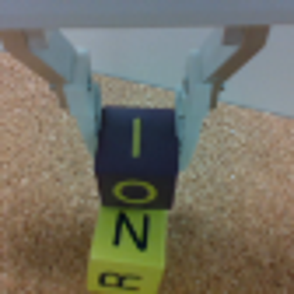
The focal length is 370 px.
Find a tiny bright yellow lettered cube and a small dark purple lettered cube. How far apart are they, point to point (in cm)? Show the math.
Tiny bright yellow lettered cube: pixel (127, 246), depth ≈ 17.0 cm
Small dark purple lettered cube: pixel (141, 155), depth ≈ 16.8 cm
Offset across the image ≈ 4.3 cm
Depth offset = 17.0 - 16.8 = 0.2 cm
Distance = sqrt(offset across the image^2 + depth offset^2) = sqrt(4.3^2 + 0.2^2) = 4.3 cm
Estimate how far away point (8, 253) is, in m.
0.195
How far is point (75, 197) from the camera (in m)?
0.225
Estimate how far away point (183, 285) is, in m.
0.195
